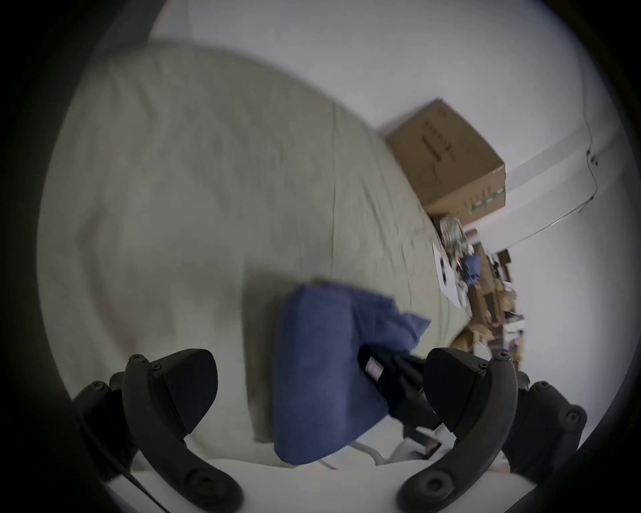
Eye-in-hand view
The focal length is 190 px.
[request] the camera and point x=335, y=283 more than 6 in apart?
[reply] yep
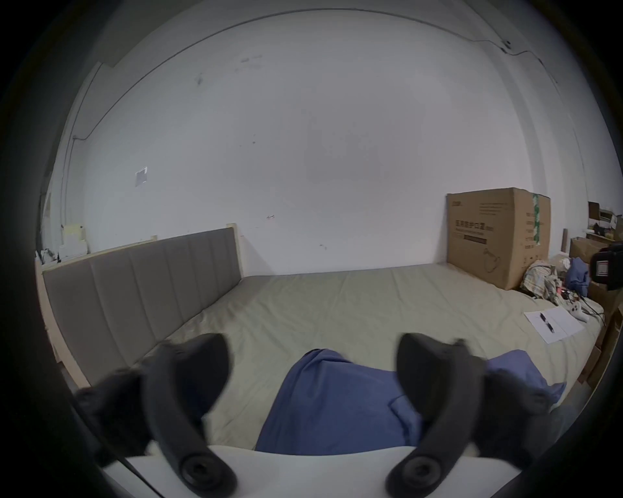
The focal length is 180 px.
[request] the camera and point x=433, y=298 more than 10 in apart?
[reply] yep
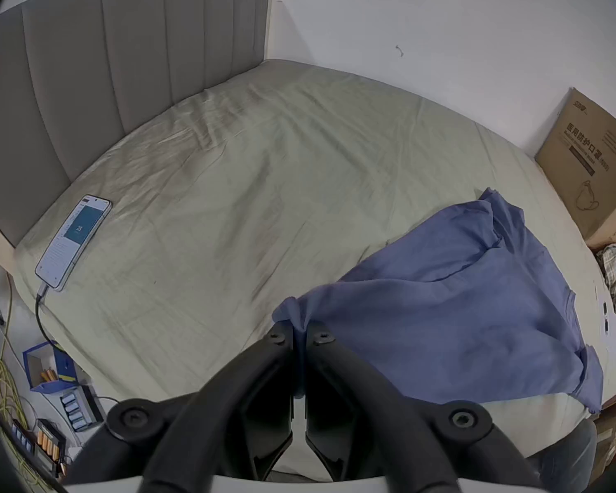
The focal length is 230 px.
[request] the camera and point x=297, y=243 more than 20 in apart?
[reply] nope
